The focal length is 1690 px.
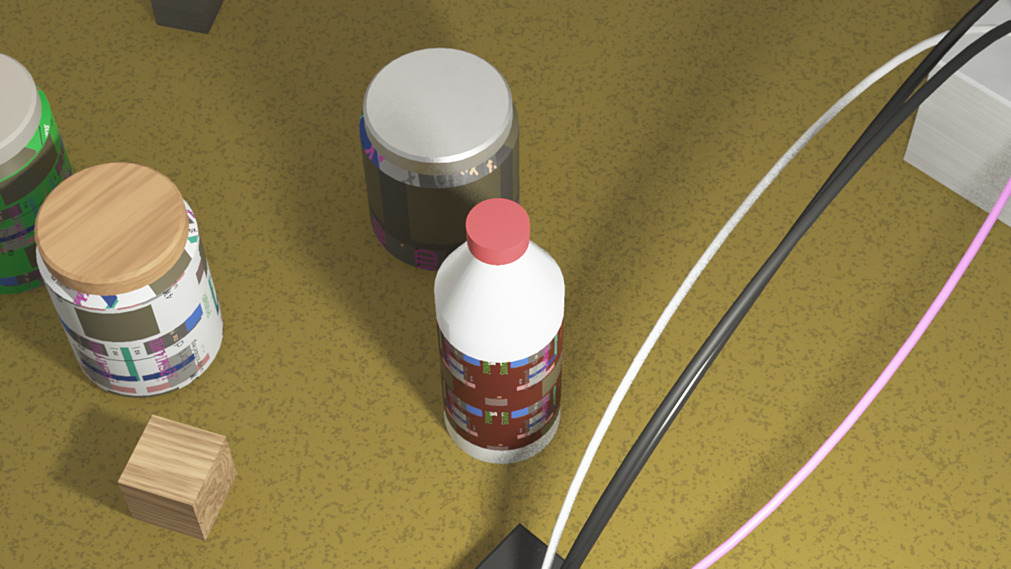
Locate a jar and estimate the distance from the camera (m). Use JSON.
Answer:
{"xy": [129, 279], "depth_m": 0.857}

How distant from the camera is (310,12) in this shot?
43.86 inches

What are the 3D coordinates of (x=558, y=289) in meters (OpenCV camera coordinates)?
(0.026, 0.003, 0.833)

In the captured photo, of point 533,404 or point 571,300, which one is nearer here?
point 533,404

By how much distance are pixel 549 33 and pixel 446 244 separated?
0.20 m

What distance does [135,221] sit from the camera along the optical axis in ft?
2.87

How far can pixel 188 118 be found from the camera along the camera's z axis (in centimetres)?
106.5

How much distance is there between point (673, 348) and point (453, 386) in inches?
5.99

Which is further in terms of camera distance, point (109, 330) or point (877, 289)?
point (877, 289)

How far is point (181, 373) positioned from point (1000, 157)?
19.04 inches

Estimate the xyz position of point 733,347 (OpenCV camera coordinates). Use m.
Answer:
(0.130, 0.036, 0.965)

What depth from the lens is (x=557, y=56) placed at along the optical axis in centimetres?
109.0

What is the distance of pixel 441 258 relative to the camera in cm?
97.8

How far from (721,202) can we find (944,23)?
0.21 meters

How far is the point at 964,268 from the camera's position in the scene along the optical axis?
2.724 feet

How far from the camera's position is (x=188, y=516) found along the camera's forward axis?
0.88 m

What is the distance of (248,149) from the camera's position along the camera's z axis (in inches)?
41.34

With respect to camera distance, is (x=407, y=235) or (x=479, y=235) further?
(x=407, y=235)
